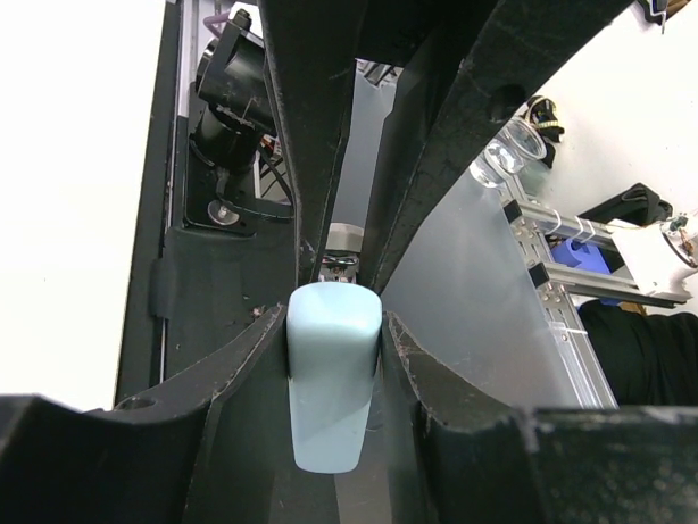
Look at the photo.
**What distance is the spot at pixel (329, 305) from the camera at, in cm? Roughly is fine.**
13

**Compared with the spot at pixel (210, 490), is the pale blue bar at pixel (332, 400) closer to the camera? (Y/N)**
N

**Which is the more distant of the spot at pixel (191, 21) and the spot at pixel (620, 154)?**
spot at pixel (620, 154)

